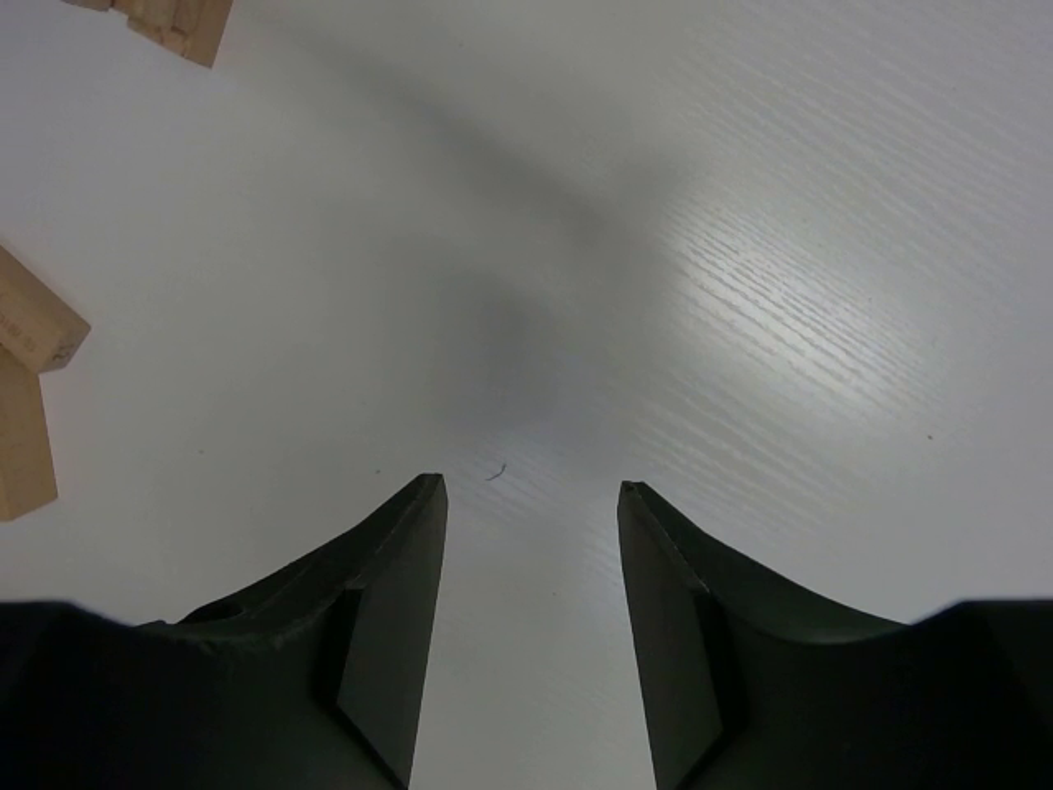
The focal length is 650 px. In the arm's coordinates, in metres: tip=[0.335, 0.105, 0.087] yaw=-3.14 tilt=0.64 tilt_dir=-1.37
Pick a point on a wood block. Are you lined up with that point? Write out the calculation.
Wood block: at (27, 473)
Where the gripper would land if lowered straight down: (568, 399)
Error right in the image: about -0.235 m
Error up in the image: about -0.037 m
Image right, in the arm's axes = (cos(yaw), sin(yaw)) = (cos(-3.14), sin(-3.14)) = (-1.000, -0.002)
Image up, in the arm's axes = (-sin(yaw), cos(yaw)) = (0.002, -1.000)
Move = error right * image right + error up * image up = -0.235 * (-1.000, -0.002) + (-0.037) * (0.002, -1.000) = (0.235, 0.037) m
Goal = tip + move = (0.335, 0.105) + (0.235, 0.037) = (0.570, 0.142) m
Distance to move = sqrt(0.235^2 + 0.037^2) = 0.238 m
Lined up (within 0.02 m)? 0.238 >= 0.02, so no
